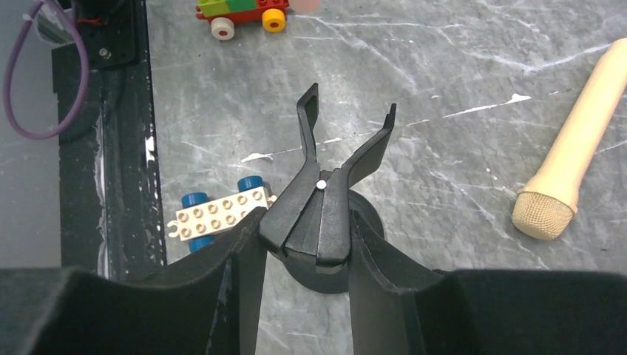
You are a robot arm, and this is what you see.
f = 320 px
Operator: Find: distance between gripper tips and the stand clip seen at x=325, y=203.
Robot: 2.4 centimetres.
